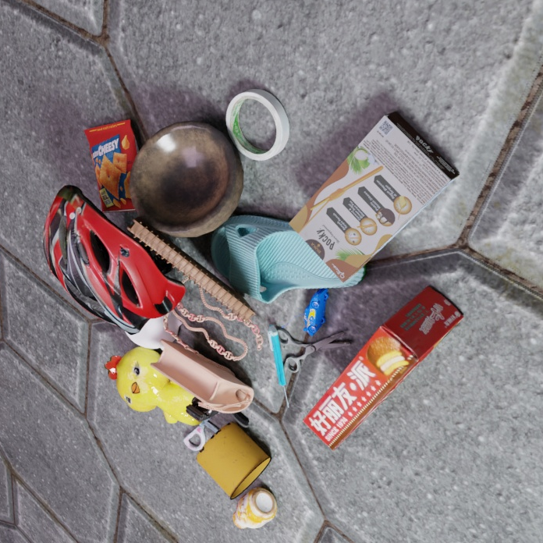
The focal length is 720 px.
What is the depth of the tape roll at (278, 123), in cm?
94.5
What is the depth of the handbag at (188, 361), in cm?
119.1
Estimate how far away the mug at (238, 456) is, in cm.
126.0
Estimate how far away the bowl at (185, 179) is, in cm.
99.9
